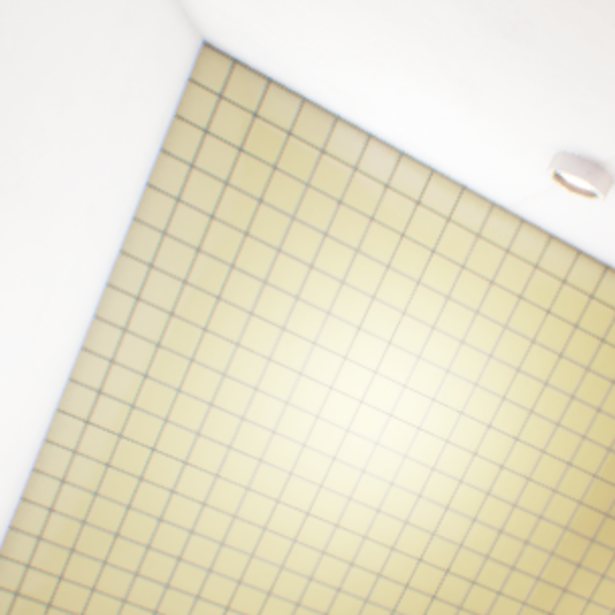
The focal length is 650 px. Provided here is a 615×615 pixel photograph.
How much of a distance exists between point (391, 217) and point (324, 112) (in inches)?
30.1

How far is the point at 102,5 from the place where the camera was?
10.7ft

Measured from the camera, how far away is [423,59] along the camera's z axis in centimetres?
273

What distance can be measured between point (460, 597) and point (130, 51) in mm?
4045

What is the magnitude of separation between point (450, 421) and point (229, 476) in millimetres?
1628

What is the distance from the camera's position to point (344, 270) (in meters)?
4.56

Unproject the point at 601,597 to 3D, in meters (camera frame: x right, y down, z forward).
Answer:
(2.31, 2.28, 4.48)

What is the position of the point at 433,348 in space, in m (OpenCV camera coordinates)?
(0.91, 0.30, 4.53)

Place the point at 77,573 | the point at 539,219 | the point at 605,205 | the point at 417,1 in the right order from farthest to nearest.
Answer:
the point at 77,573
the point at 539,219
the point at 605,205
the point at 417,1

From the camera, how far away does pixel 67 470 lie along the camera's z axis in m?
4.76

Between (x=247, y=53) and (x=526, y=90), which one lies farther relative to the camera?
(x=247, y=53)

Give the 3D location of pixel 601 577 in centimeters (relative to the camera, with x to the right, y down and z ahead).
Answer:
(230, 210, 448)

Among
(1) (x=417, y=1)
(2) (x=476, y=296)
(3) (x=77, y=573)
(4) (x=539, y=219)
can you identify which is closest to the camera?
(1) (x=417, y=1)

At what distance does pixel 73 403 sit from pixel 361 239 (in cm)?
224

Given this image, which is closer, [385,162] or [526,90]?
[526,90]

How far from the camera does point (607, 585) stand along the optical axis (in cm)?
448

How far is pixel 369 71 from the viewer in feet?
10.7

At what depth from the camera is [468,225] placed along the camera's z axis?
4.48 m

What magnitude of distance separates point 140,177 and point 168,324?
92 centimetres

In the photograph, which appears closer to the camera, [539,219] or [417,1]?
[417,1]

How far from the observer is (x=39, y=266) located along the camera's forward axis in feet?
12.0

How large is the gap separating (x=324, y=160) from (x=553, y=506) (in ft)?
9.68

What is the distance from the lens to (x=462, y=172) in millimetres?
4153
